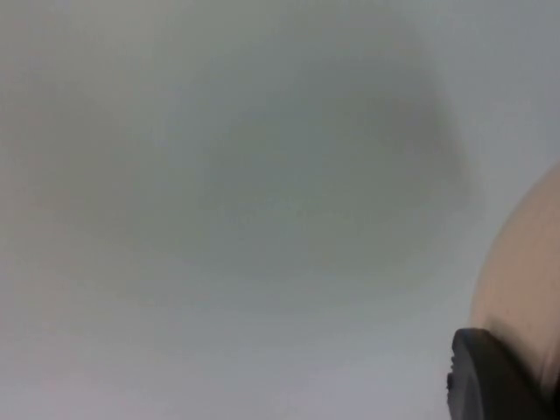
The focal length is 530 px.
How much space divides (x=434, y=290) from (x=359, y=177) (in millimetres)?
74

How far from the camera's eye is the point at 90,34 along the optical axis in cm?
26.3

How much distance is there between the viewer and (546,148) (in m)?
0.297

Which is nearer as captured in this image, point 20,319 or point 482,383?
point 482,383

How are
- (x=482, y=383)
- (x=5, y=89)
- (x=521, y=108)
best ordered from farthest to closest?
(x=521, y=108), (x=5, y=89), (x=482, y=383)

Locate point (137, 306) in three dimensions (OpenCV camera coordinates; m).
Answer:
(-0.073, 0.044, 0.269)

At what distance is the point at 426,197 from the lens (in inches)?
11.34

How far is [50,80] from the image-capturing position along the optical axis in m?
0.261

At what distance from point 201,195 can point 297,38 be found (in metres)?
0.095

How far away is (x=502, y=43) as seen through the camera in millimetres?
292

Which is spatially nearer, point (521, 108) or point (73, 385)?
point (73, 385)

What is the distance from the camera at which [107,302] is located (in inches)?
10.52

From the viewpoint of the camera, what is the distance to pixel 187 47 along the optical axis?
26.9cm

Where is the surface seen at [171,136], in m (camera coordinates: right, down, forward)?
(-0.056, -0.041, 0.269)

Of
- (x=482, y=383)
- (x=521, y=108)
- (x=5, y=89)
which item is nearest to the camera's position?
(x=482, y=383)

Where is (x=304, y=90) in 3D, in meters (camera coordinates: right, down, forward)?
(0.011, -0.067, 0.278)

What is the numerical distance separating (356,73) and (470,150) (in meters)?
0.074

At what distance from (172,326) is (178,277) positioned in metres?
0.025

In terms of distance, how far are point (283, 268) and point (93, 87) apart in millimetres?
130

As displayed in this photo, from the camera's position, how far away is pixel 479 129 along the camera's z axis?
0.291 meters

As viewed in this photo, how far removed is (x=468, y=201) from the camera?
291 millimetres

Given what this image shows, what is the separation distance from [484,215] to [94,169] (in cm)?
20.4
